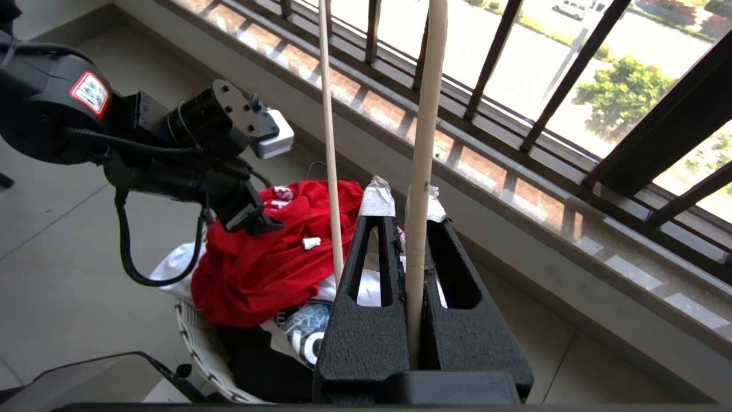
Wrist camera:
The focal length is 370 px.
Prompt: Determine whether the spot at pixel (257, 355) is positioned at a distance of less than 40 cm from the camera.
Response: No

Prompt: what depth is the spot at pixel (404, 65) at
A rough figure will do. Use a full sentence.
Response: The camera sees the spot at pixel (404, 65) at a depth of 80 cm.

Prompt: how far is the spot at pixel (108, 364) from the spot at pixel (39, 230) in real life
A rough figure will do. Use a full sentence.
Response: The segment joining the spot at pixel (39, 230) and the spot at pixel (108, 364) has a length of 59 cm.

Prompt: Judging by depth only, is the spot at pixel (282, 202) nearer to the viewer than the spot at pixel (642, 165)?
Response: Yes

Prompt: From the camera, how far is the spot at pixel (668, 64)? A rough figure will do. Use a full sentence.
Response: The spot at pixel (668, 64) sits 52 cm from the camera.

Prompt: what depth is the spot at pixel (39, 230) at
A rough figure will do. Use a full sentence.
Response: The spot at pixel (39, 230) lies at roughly 93 cm from the camera.

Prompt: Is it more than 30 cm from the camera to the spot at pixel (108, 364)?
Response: Yes

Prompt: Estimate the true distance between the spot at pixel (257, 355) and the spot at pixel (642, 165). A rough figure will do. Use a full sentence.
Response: A string stretched from the spot at pixel (257, 355) to the spot at pixel (642, 165) would measure 67 cm.

